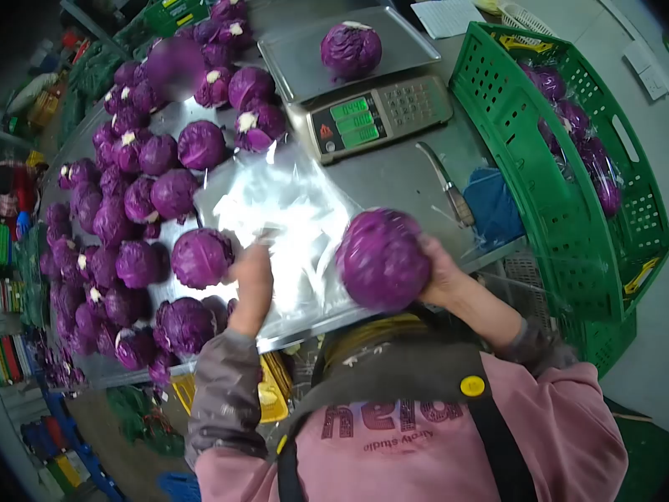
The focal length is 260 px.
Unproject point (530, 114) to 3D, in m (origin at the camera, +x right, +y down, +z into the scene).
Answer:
(0.339, -0.242, 0.300)

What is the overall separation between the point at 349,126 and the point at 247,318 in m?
0.39

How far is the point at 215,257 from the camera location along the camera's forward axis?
0.43 metres

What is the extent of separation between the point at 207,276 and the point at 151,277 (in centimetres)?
25.9

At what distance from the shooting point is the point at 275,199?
0.50 metres

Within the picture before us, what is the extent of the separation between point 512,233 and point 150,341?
2.883 feet

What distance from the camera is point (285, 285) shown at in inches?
19.44

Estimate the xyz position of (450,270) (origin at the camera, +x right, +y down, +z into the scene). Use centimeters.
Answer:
(12.9, 2.1, 26.4)

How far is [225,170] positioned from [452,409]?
1.877 feet

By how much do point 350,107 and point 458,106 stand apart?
28.7 cm

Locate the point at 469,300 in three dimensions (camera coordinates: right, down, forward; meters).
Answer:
(0.167, 0.060, 0.281)

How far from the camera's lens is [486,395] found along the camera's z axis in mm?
176

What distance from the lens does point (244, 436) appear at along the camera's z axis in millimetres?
257

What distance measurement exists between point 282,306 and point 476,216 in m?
0.45

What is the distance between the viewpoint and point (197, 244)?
0.41 metres

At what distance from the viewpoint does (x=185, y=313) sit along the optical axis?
41.9 centimetres

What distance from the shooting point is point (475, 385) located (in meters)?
0.19

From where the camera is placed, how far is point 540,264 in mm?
400
